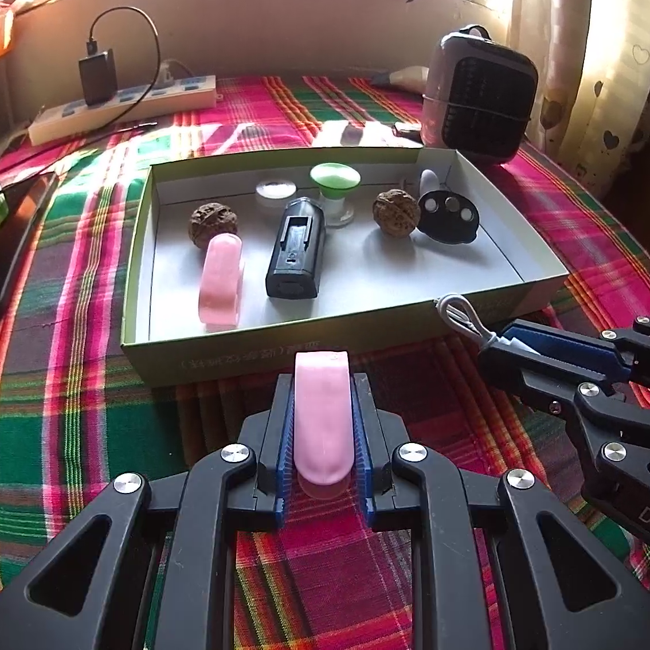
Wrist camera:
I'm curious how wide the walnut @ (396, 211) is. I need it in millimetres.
I'd put it at 31 millimetres.

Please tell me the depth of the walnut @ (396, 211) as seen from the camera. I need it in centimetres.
It's 21.5 centimetres away.

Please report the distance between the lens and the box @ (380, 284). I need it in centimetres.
The depth is 20.3 centimetres.

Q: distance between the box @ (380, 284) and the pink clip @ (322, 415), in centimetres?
About 11.6 centimetres.

